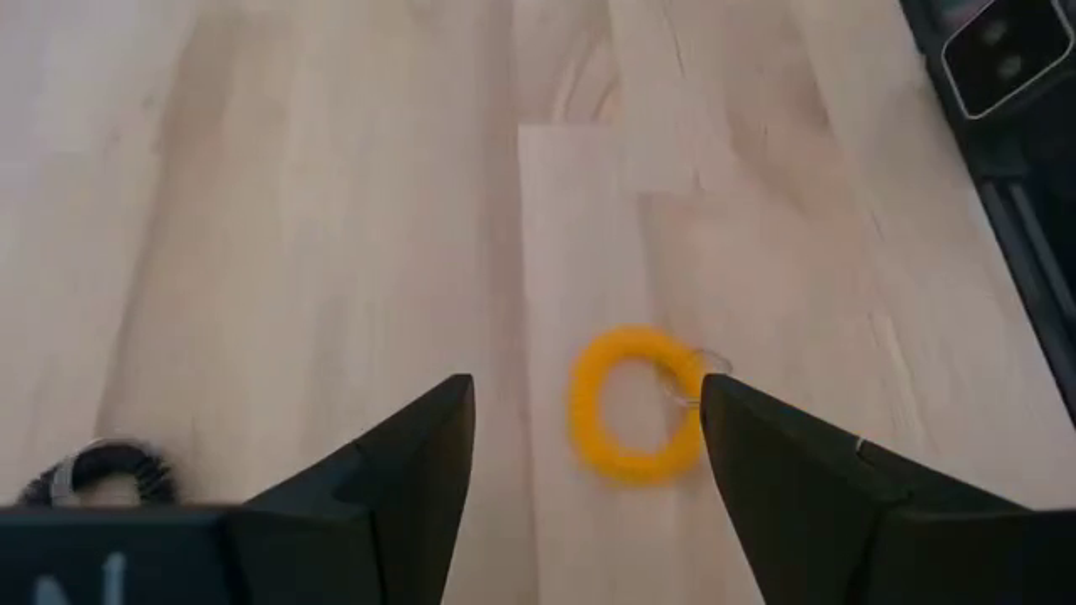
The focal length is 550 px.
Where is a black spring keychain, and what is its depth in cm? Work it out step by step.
Location: (113, 456)
Edges: (42, 473), (170, 473)
Size in the image = 170 - 42 = 128 px
Real size ~ 3.7 cm
Depth = focal length * real size / size in the image = 550 * 3.7 / 128 = 15.9 cm
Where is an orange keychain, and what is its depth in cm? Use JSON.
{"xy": [629, 464], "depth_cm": 18.0}
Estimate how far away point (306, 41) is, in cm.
25.0
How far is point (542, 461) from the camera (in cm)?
18.0
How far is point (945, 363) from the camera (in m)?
0.204
